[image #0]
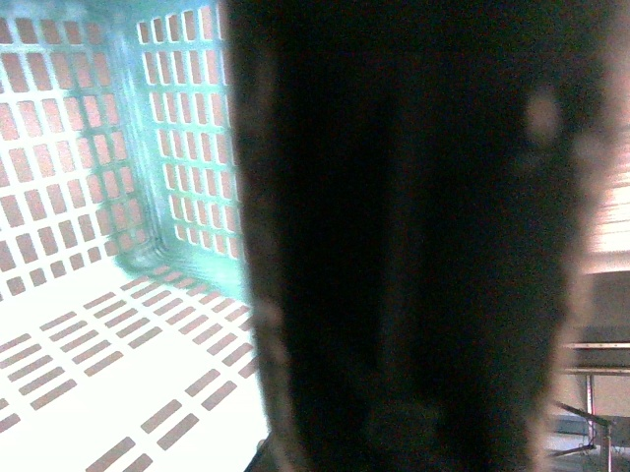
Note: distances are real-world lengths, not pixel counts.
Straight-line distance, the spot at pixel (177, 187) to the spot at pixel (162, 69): 0.086 meters.
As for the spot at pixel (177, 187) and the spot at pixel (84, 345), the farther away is the spot at pixel (177, 187).
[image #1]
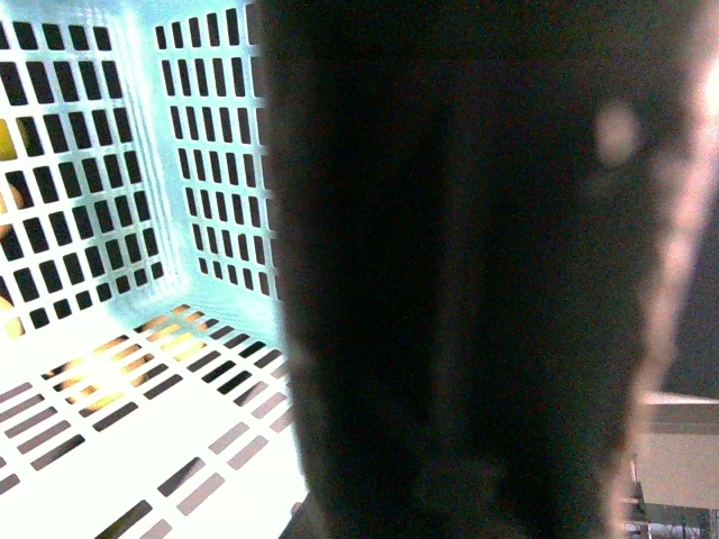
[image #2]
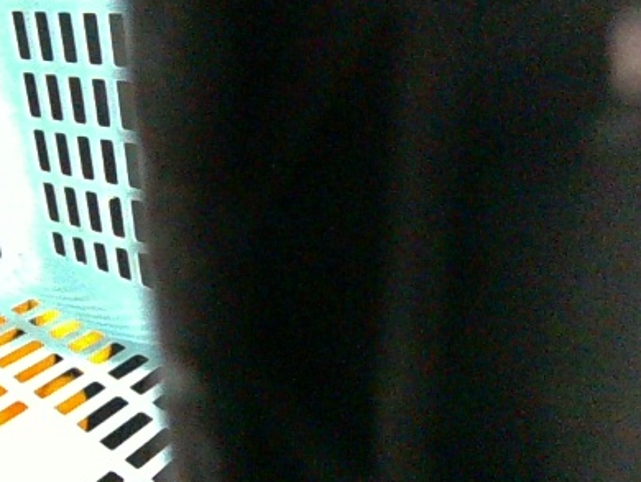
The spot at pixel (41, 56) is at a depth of 0.289 meters.
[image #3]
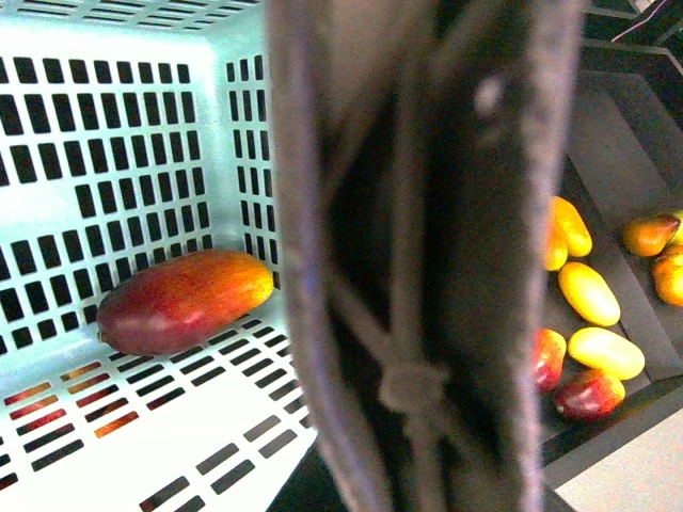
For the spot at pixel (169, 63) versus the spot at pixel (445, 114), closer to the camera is the spot at pixel (445, 114).
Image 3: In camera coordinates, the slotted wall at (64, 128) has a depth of 0.250 meters.
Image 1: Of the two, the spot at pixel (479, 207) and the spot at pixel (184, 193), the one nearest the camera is the spot at pixel (479, 207).
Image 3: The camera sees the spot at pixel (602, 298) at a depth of 0.656 meters.
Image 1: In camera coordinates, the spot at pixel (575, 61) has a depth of 0.071 meters.
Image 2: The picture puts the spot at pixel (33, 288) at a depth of 0.333 meters.
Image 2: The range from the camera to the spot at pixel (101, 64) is 0.279 meters.
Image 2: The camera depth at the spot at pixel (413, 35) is 0.081 meters.
